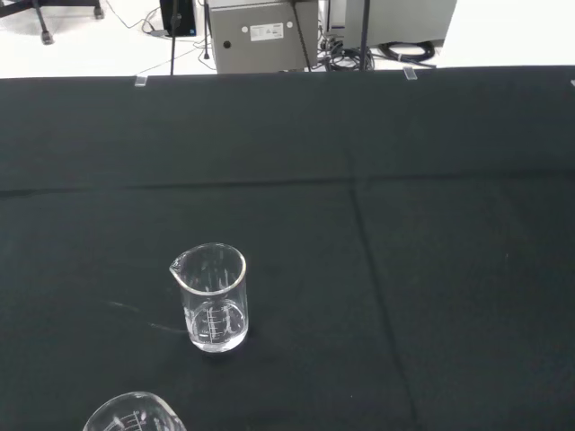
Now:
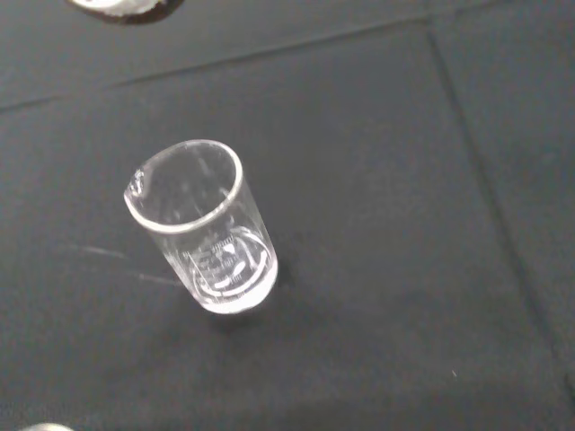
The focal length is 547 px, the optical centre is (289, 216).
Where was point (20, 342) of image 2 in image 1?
[61, 360]
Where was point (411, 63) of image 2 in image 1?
[339, 207]
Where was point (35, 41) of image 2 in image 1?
[59, 139]
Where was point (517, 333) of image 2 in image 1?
[388, 378]
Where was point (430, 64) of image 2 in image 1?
[351, 209]
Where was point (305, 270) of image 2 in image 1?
[265, 331]
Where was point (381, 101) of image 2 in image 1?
[319, 229]
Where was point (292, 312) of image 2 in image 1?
[256, 356]
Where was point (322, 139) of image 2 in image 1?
[279, 248]
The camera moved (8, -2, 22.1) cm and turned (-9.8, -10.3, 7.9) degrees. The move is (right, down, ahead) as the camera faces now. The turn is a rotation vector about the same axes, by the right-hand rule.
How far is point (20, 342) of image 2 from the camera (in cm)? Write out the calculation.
In image 1: (61, 360)
Lens distortion: small
With the camera's turn undone = (61, 360) rotated by (9.8, 10.3, -7.9) degrees = (188, 279)
Disparity in x = 188 - 20 = 168 px
Pixels from centre = 188 - 289 = -101 px
Depth = (focal length * move right - pixels from centre * move ahead) / disparity = (547 * 8 - (-101) * 22.1) / 168 = (4376 - (-2232.1)) / 168 = 6608.1 / 168 = 39.3 cm
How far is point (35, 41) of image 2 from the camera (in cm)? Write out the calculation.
In image 1: (59, 139)
Lens distortion: small
With the camera's turn undone = (59, 139) rotated by (9.8, 10.3, -7.9) degrees = (148, 73)
Disparity in x = 148 - 35 = 113 px
Pixels from centre = 148 - 289 = -141 px
Depth = (focal length * move right - pixels from centre * move ahead) / disparity = (547 * 8 - (-141) * 22.1) / 113 = (4376 - (-3116.1)) / 113 = 7492.1 / 113 = 66.3 cm
